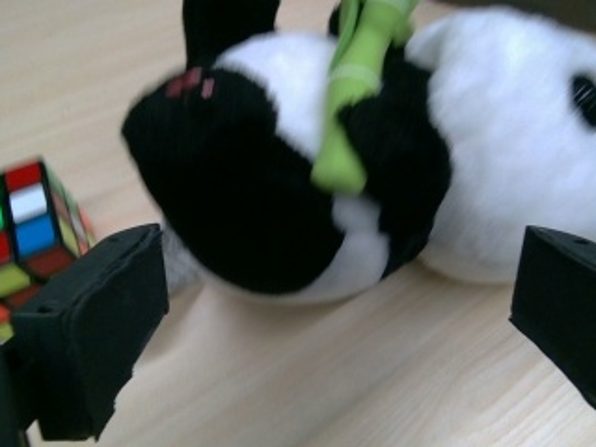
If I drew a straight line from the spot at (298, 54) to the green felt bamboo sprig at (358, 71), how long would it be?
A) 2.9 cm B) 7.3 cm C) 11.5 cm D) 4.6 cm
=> A) 2.9 cm
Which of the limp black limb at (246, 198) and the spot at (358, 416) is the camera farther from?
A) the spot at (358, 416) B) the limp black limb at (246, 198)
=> A) the spot at (358, 416)
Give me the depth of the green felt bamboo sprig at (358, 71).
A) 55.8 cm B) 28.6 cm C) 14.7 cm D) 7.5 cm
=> C) 14.7 cm
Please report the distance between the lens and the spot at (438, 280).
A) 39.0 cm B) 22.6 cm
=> B) 22.6 cm
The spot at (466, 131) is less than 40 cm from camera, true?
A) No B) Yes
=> B) Yes
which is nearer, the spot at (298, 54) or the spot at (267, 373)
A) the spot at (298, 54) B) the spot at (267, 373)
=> A) the spot at (298, 54)
